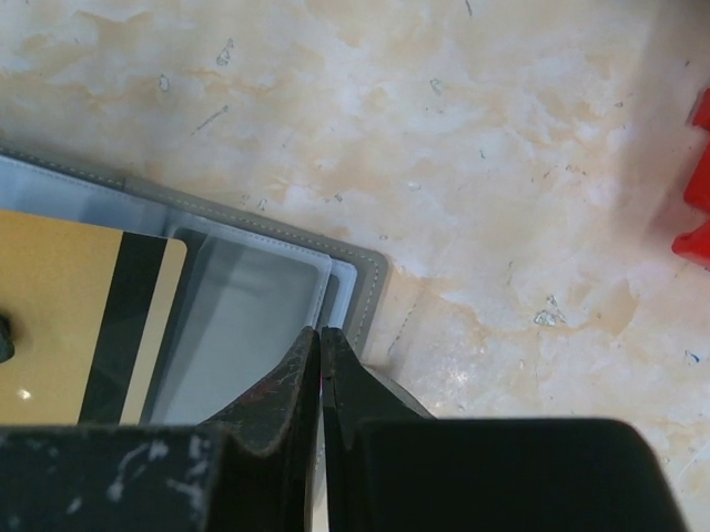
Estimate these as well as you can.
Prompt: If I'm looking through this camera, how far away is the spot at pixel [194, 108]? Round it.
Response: Roughly 18 cm.

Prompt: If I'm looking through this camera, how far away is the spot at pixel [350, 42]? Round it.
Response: Roughly 18 cm.

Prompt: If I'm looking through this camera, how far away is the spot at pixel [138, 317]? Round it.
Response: Roughly 15 cm.

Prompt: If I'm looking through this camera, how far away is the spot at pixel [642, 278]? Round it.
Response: Roughly 18 cm.

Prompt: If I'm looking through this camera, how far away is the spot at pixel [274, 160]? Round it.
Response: Roughly 18 cm.

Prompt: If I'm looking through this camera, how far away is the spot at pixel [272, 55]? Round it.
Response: Roughly 18 cm.

